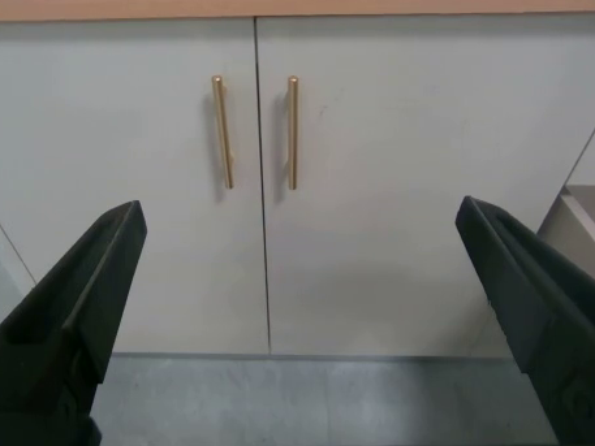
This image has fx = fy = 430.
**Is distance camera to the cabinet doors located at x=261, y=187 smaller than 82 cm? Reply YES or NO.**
YES.

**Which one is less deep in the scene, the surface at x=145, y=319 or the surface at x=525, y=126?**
surface at x=525, y=126

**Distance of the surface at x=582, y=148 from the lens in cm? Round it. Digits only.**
59

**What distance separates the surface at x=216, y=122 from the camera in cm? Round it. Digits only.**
50

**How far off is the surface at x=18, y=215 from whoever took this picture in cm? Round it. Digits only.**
63

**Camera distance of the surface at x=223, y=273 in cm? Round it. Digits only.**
74

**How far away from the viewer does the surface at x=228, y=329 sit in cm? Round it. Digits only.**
86

